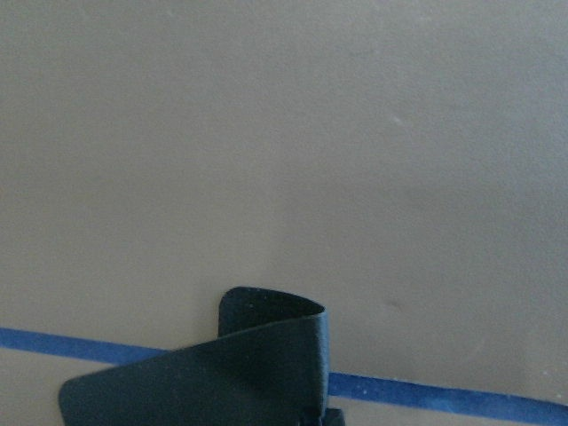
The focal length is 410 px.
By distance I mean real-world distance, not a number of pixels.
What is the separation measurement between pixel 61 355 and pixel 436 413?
172 mm

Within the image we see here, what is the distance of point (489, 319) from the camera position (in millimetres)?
157

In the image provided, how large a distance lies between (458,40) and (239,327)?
0.146m

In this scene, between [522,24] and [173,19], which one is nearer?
[522,24]

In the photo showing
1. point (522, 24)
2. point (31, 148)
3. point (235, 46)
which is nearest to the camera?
point (522, 24)

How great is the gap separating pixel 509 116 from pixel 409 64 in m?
0.043

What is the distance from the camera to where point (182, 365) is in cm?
16.7

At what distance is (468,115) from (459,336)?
8.6 cm

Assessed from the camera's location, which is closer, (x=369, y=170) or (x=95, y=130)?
(x=369, y=170)

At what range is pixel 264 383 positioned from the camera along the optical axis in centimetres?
15.7

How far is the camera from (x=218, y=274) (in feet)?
0.592

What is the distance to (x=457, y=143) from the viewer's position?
0.522 ft

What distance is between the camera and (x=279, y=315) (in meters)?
0.172

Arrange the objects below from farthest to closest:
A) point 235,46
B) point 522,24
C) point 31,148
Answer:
1. point 31,148
2. point 235,46
3. point 522,24

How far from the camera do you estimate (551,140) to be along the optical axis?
15.2 cm

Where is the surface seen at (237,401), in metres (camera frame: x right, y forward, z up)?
(-0.019, 0.160, -0.074)

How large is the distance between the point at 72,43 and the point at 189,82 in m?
0.064

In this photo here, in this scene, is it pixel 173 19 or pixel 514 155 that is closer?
pixel 514 155

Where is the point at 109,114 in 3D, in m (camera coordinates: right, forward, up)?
(-0.082, 0.191, 0.045)

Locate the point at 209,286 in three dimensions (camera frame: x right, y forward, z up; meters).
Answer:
(-0.034, 0.181, -0.033)

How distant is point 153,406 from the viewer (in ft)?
0.554

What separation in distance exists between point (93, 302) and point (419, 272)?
0.148 m

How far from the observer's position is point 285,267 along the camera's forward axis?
0.571 feet
